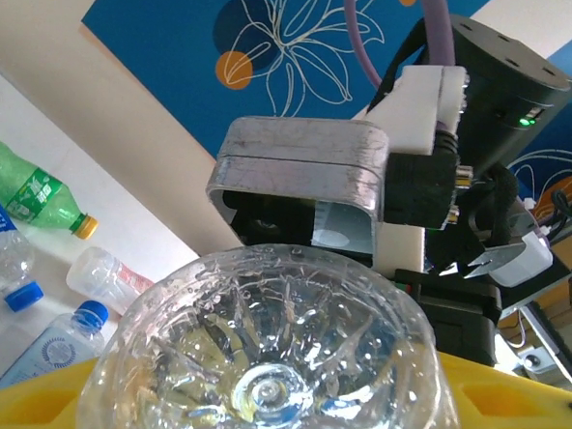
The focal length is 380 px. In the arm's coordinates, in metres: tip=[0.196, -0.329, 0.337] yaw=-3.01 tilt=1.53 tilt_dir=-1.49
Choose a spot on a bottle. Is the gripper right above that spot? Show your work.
Bottle: at (32, 195)
Spot straight below the gripper: below the picture
Offset right in the picture ≈ -0.116 m
Offset up in the picture ≈ 0.326 m
Picture right, in the arm's axes = (cos(yaw), sin(yaw)) = (cos(-3.01), sin(-3.01)) = (-0.991, -0.131)
Picture up, in the arm's axes = (-sin(yaw), cos(yaw)) = (0.131, -0.991)
Move = offset right * picture right + offset up * picture up = -0.116 * (-0.991, -0.131) + 0.326 * (0.131, -0.991) = (0.158, -0.308) m
Target = tip + move = (0.196, -0.329) + (0.158, -0.308) = (0.354, -0.637) m
Length of the move = sqrt(0.158^2 + (-0.308)^2) = 0.346 m
Lined up (within 0.02 m)? 0.346 >= 0.02, so no
